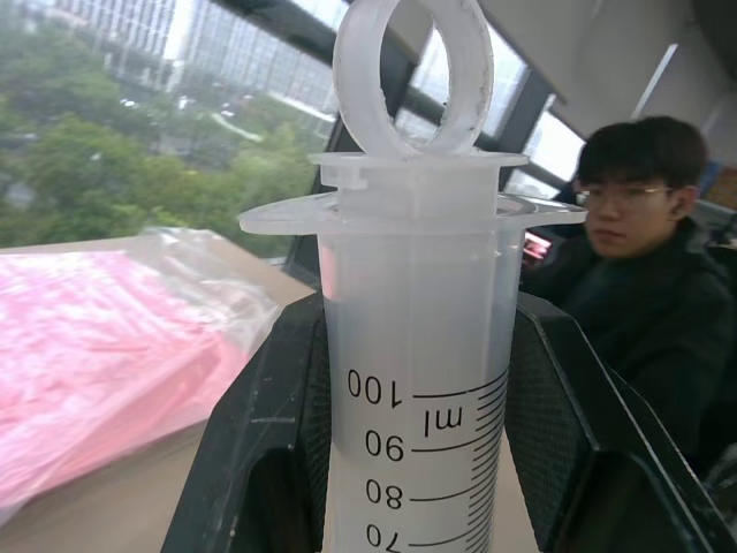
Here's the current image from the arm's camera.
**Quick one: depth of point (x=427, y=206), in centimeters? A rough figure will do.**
The camera is 7 centimeters from point (x=427, y=206).

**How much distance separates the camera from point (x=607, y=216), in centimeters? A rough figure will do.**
Maybe 83 centimeters.

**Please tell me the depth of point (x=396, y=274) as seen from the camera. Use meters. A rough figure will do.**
Somewhere near 0.07 meters.

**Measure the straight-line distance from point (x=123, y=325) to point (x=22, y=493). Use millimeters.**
It's about 167 millimeters.

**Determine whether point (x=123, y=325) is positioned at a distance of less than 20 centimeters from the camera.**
No

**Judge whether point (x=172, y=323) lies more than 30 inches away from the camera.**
No

